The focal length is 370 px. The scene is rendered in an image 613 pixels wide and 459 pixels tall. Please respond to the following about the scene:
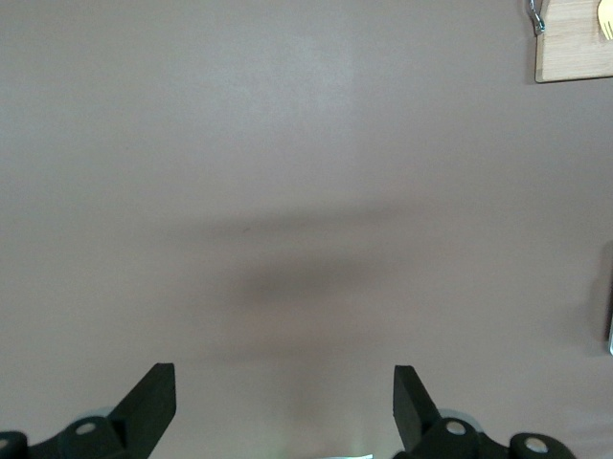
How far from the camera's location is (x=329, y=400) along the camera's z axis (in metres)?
0.621

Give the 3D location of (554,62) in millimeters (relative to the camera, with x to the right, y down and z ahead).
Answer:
(333, -233, 501)

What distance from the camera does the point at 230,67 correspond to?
0.489m

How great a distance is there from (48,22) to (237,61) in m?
0.239

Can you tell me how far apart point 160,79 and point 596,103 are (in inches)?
23.80

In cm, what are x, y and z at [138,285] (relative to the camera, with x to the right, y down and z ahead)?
(-25.8, 7.8, 55.7)

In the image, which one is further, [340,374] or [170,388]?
[340,374]

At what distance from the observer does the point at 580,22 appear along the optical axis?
0.489m

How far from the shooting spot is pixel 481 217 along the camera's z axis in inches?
21.84

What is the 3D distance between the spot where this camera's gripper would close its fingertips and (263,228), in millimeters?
391

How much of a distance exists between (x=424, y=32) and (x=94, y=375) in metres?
0.711

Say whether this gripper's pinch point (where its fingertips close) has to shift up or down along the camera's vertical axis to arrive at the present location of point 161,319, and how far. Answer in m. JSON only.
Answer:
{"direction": "down", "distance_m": 0.071}

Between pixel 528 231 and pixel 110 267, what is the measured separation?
2.074ft

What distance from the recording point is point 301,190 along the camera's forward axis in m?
0.533

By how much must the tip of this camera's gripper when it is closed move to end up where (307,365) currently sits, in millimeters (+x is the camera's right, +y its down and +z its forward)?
(8, 153, 439)

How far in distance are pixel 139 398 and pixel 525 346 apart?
0.656 m

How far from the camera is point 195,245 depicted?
21.49 inches

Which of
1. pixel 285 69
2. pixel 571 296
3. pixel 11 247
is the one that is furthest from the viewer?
pixel 571 296

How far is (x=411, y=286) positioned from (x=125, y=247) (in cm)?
43.4

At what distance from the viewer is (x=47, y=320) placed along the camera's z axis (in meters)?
0.565

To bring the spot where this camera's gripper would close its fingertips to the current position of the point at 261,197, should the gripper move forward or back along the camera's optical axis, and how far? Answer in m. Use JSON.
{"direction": "forward", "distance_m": 0.369}

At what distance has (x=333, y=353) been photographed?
0.600 meters

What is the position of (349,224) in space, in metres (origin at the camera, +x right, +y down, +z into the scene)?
(0.058, -0.014, 0.548)

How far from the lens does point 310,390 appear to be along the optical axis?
2.017 feet

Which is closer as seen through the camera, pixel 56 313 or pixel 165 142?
pixel 165 142

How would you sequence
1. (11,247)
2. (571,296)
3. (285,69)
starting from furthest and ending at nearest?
(571,296), (11,247), (285,69)

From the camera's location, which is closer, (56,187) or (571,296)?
(56,187)
